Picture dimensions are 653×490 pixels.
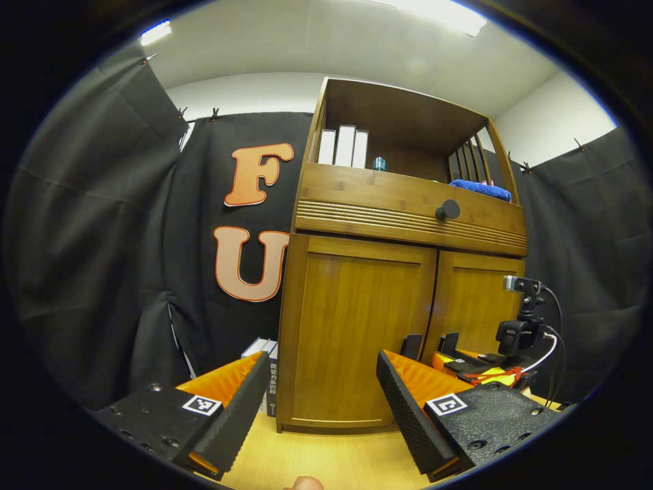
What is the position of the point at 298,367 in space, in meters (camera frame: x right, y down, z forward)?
(-0.055, 0.272, 0.360)

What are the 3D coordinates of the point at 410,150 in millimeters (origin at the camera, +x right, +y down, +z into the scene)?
(359, -462, 802)

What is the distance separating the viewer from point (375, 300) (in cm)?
37.9

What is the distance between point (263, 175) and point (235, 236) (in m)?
0.296

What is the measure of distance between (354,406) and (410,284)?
33.8 centimetres

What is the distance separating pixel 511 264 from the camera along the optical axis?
381 mm

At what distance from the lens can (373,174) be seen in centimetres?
40.7

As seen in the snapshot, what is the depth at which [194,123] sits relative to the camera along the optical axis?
33.09 inches

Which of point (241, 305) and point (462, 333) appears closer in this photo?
point (462, 333)

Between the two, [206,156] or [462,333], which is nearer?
[462,333]

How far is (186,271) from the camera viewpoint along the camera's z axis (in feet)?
2.568

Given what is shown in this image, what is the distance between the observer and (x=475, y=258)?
0.386 m

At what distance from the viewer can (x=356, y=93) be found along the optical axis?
561 millimetres

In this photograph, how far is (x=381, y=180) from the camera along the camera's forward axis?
405 mm

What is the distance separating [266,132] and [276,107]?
242mm

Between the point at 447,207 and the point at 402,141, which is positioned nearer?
the point at 447,207

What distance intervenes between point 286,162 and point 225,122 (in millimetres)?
477
